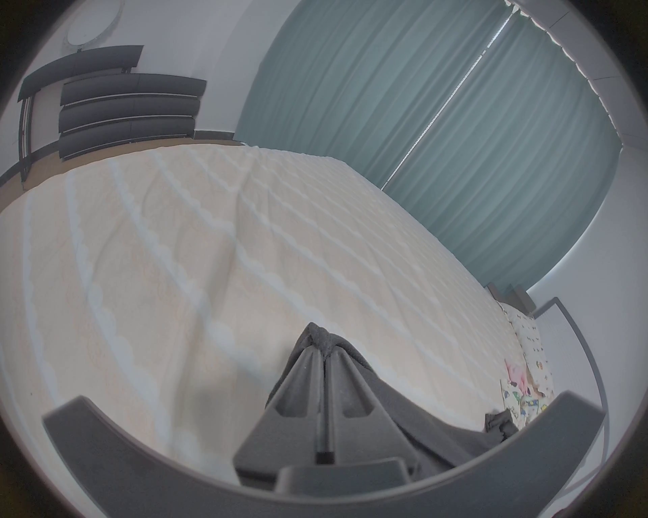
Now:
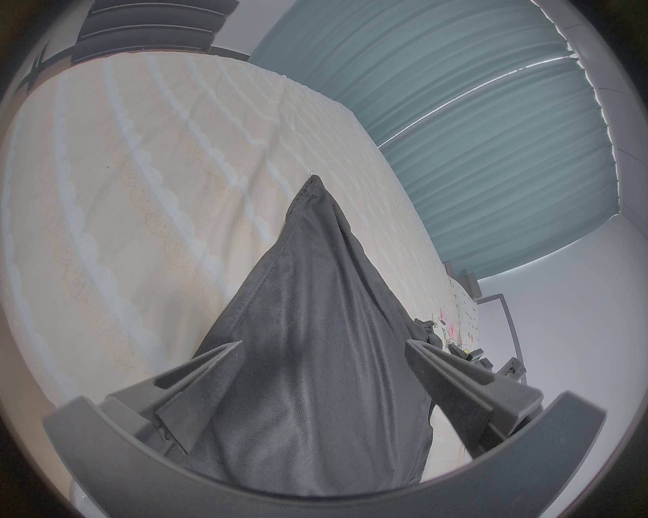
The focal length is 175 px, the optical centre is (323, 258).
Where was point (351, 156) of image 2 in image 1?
[357, 223]
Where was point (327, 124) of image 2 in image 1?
[317, 191]
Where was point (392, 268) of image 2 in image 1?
[448, 373]
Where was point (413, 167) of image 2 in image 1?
[423, 197]
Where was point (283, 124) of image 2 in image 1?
[247, 223]
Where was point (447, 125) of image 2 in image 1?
[442, 142]
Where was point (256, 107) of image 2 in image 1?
[202, 210]
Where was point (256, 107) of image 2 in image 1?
[202, 211]
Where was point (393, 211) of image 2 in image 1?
[426, 270]
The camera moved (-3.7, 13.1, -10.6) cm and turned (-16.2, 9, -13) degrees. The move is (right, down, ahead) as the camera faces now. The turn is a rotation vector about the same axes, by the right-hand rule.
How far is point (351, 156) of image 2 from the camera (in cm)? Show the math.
In image 1: (357, 223)
Lens distortion: too large to triangulate
Depth by eye ≈ 49.1 cm
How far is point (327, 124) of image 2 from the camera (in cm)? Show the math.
In image 1: (317, 191)
Lens distortion: too large to triangulate
Depth by eye ≈ 46.9 cm
